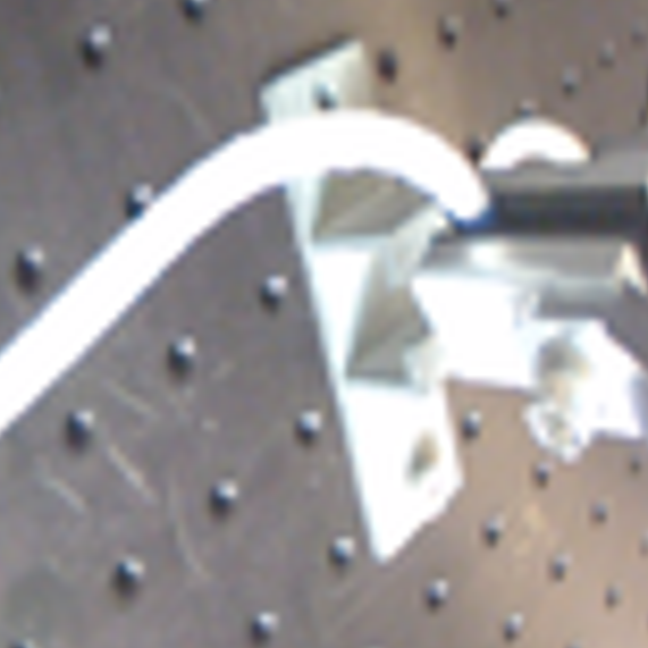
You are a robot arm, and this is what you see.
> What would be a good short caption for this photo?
Curved white tube over a metal bracket
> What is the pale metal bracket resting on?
A surface dotted with holes
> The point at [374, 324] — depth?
approximately 20.6 centimetres
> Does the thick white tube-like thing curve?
Yes, it bends in an arch
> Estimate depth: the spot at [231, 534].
approximately 18.5 centimetres
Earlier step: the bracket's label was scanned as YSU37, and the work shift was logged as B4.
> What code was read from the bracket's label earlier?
The bracket's label was scanned as YSU37.
